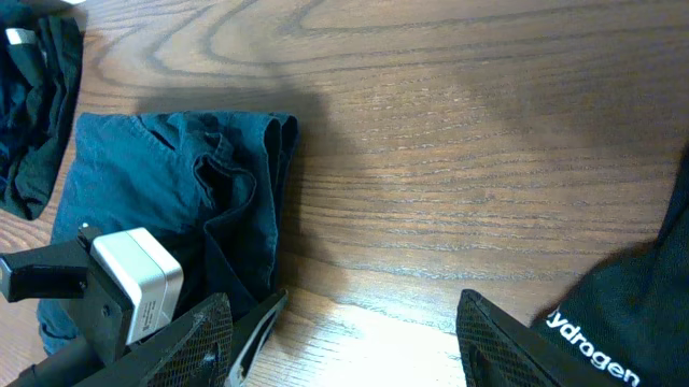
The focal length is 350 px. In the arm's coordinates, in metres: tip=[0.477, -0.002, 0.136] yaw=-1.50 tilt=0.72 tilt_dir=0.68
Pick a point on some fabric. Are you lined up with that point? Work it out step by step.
Fabric: at (618, 324)
Spot straight below the gripper: (444, 276)
Offset right in the picture ≈ 0.086 m
Offset up in the picture ≈ -0.019 m
Picture right, in the arm's axes = (cos(yaw), sin(yaw)) = (cos(-1.50), sin(-1.50)) = (0.071, -0.997)
Picture up, in the arm's axes = (-sin(yaw), cos(yaw)) = (0.997, 0.071)
Move = offset right × picture right + offset up × picture up = 0.086 × (0.071, -0.997) + (-0.019) × (0.997, 0.071) = (-0.013, -0.087) m
New position = tip + move = (0.477, -0.002) + (-0.013, -0.087) = (0.464, -0.089) m
Length of the move = √((-0.013)² + (-0.087)²) = 0.088 m
Lined up (within 0.02 m)? 0.088 ≥ 0.02, so no
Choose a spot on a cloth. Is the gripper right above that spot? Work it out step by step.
Cloth: at (178, 173)
Spot straight below the gripper: (444, 276)
Offset right in the picture ≈ -0.179 m
Offset up in the picture ≈ 0.071 m
Picture right, in the arm's axes = (cos(yaw), sin(yaw)) = (cos(-1.50), sin(-1.50)) = (0.071, -0.997)
Picture up, in the arm's axes = (-sin(yaw), cos(yaw)) = (0.997, 0.071)
Move = offset right × picture right + offset up × picture up = -0.179 × (0.071, -0.997) + 0.071 × (0.997, 0.071) = (0.058, 0.184) m
New position = tip + move = (0.477, -0.002) + (0.058, 0.184) = (0.535, 0.182) m
Length of the move = √(0.058² + 0.184²) = 0.193 m
Lined up (within 0.02 m)? 0.193 ≥ 0.02, so no
